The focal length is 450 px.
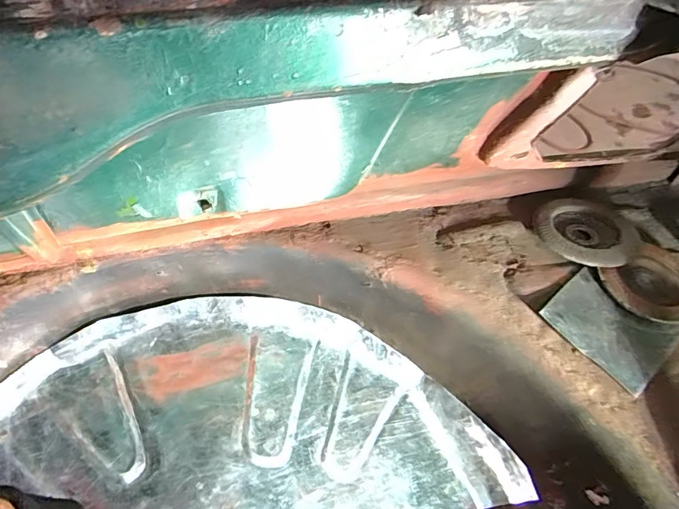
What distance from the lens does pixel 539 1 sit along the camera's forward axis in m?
0.193

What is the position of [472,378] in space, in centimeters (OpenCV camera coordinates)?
(12.2, 11.7, 43.9)

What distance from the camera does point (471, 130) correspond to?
0.376 m

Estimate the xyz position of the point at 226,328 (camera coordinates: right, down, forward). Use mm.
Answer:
(-118, 77, 455)

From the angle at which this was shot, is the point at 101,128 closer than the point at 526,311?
Yes

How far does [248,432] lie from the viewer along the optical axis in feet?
1.332

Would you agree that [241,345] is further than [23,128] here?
Yes

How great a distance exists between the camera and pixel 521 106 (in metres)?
0.352

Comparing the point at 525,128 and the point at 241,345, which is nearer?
the point at 525,128

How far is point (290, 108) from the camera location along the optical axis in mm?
268

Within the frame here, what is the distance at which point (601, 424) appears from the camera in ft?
1.165

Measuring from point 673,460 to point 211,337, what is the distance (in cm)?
38.4

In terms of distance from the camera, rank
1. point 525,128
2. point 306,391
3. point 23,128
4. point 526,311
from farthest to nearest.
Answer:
point 306,391 → point 526,311 → point 525,128 → point 23,128

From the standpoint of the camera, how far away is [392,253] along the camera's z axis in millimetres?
418

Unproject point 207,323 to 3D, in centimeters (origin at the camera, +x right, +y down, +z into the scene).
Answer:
(-13.9, 7.1, 45.3)

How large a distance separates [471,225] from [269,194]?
20.9cm

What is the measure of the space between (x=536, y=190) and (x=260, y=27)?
377 millimetres

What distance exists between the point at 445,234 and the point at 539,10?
10.09 inches

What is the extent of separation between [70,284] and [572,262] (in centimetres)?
43.6

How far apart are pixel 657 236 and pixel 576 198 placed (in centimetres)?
8.2

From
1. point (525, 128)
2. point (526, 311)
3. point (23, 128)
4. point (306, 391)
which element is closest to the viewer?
point (23, 128)

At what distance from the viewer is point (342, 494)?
0.401m

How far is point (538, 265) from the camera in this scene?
422mm
